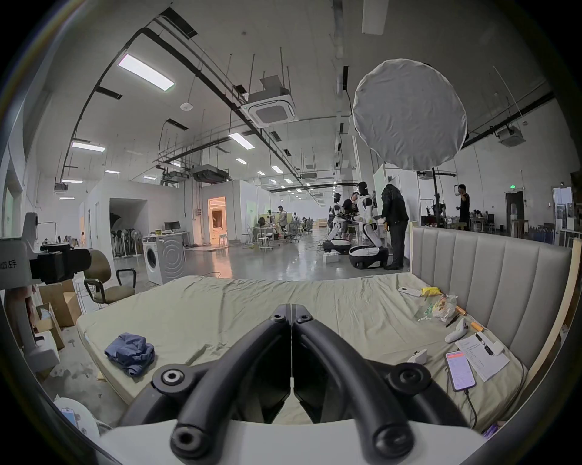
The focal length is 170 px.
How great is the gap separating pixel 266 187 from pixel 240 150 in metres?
2.266

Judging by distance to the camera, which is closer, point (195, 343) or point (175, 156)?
point (195, 343)

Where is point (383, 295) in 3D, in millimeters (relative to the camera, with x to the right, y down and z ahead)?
(510, 349, 823)

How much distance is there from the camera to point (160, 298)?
87.5 centimetres

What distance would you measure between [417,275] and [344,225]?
3316 millimetres

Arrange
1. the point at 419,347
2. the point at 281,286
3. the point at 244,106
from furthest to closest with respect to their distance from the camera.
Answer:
1. the point at 244,106
2. the point at 281,286
3. the point at 419,347

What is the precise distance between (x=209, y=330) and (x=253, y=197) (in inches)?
311.95

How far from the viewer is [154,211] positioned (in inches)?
226.41

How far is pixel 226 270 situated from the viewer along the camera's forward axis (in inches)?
137.54

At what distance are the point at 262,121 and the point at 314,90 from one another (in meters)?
2.778

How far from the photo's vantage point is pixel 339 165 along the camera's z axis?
7.435 meters

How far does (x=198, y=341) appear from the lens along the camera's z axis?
523 mm

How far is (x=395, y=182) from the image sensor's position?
3.366 meters

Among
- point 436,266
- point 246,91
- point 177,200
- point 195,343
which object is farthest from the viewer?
point 177,200

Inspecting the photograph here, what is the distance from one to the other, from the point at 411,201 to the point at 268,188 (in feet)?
21.898

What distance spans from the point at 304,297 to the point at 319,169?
815.9 centimetres

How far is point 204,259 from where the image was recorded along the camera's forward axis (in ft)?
15.726

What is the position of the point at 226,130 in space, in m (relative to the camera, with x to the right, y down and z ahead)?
(-2.687, -4.247, 6.056)

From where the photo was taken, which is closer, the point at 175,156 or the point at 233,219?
the point at 175,156

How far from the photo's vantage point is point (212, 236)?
756.6 cm

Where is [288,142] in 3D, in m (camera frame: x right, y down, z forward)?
(-0.159, -4.522, 7.841)

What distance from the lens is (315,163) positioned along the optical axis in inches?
321.64
